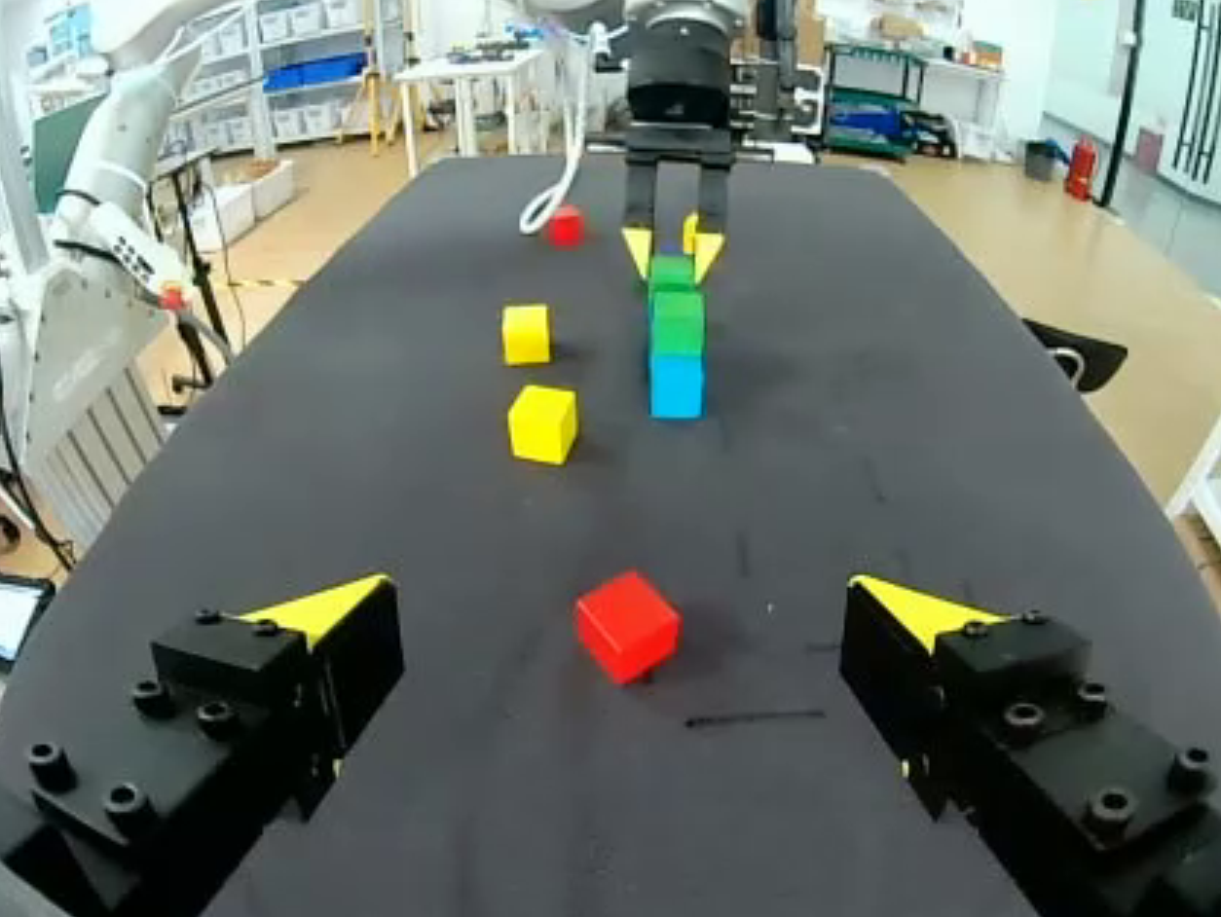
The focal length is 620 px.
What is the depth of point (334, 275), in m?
0.544
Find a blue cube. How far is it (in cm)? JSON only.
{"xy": [673, 375], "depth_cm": 37.1}
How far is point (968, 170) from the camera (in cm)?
378.6
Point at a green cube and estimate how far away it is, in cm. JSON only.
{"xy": [679, 305], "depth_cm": 37.8}
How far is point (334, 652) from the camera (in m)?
0.075
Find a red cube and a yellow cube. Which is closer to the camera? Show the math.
Red cube: at (629, 623), depth ≈ 22.7 cm
Yellow cube: at (544, 419), depth ≈ 33.2 cm
Depths: 22.7 < 33.2
Closer: red cube
